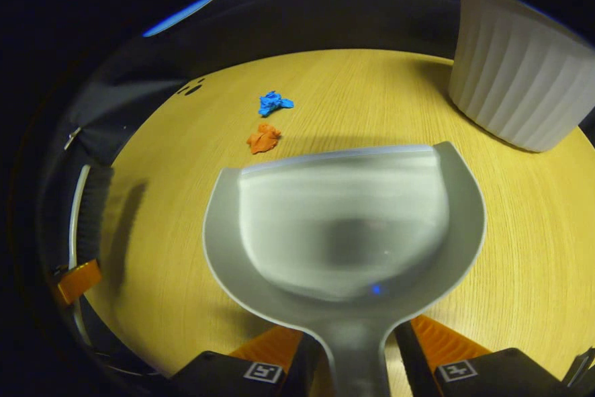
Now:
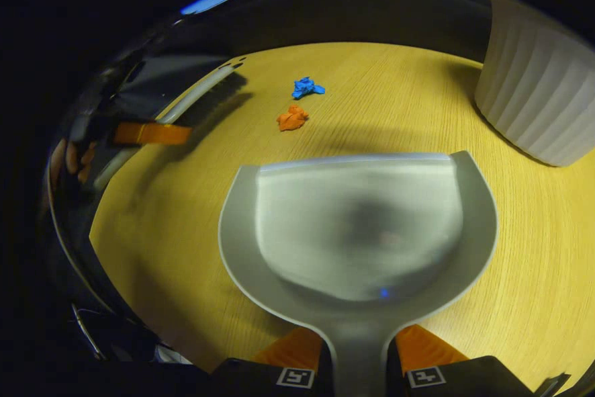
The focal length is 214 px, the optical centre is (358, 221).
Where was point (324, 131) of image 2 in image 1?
[301, 146]
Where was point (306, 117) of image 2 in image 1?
[278, 135]
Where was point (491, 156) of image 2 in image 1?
[478, 152]
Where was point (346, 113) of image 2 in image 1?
[321, 126]
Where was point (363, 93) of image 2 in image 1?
[334, 102]
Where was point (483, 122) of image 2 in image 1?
[463, 118]
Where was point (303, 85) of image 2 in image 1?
[269, 101]
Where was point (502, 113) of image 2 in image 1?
[482, 107]
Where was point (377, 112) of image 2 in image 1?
[354, 121]
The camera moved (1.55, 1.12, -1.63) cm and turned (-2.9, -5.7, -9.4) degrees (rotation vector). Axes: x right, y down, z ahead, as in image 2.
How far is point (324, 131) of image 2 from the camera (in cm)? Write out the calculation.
In image 1: (301, 146)
Lens distortion: too large to triangulate
Depth ≈ 22.0 cm
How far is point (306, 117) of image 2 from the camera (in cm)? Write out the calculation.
In image 1: (278, 135)
Lens distortion: too large to triangulate
Depth ≈ 22.6 cm
